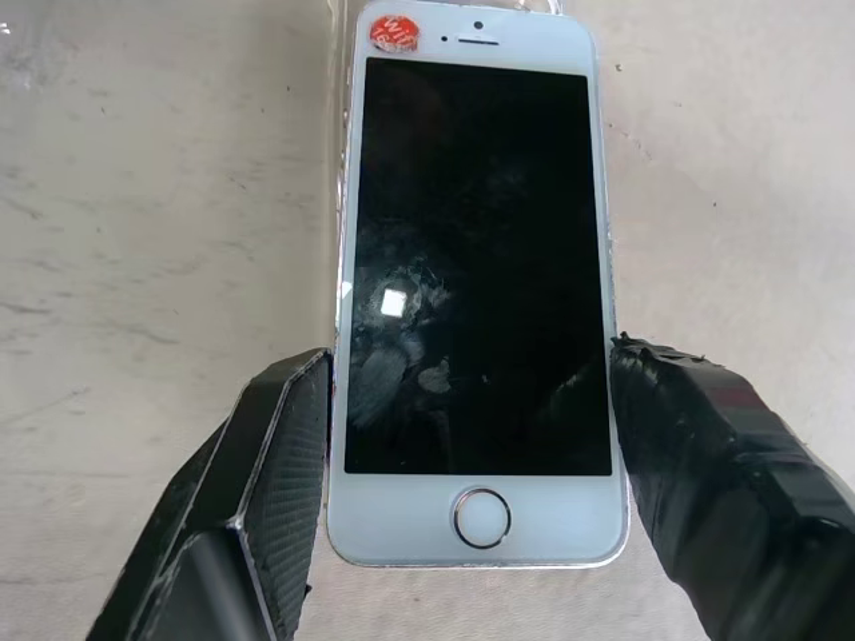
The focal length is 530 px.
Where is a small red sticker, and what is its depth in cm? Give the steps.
Location: (393, 34)
Endpoints: (369, 33), (420, 33)
Apparent size = 420 - 369 = 51 px
Actual size ≈ 1.1 cm
Distance from the camera = focal length · actual size / apparent size = 530 · 1.1 / 51 = 11.4 cm
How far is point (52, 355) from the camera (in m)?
0.10
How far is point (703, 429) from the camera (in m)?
0.07
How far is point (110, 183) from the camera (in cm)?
10.9
